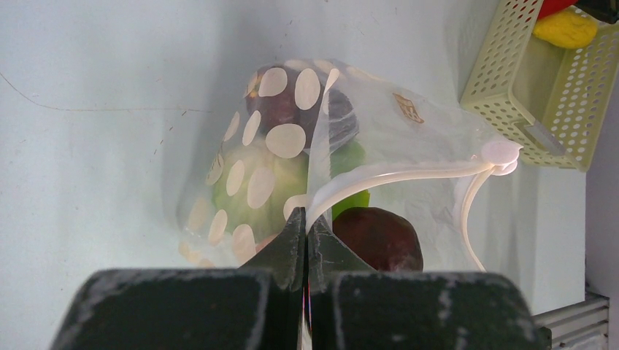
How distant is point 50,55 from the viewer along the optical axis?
0.263 meters

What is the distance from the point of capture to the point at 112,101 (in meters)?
0.282

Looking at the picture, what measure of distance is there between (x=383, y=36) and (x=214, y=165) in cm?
27.5

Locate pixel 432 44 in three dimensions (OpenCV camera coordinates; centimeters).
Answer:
(17.2, -18.7, 44.6)

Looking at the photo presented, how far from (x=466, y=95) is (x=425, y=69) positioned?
0.261 ft

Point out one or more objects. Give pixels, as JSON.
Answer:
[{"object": "whitish zipper", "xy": [409, 175]}]

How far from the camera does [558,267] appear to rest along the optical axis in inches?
22.89

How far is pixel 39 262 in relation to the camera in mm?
261

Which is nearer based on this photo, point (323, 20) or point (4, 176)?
point (4, 176)

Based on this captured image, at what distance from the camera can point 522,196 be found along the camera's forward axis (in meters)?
0.534

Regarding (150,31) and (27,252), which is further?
(150,31)

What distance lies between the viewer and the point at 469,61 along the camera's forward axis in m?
0.477

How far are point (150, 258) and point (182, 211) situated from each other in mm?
52

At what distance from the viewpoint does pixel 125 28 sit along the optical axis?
0.937 ft

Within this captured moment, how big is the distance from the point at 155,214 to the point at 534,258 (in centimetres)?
61.0

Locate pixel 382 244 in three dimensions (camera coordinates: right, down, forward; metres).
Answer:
(0.052, 0.051, 0.231)

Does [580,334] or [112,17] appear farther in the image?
[580,334]

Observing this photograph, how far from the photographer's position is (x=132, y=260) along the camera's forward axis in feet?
0.951
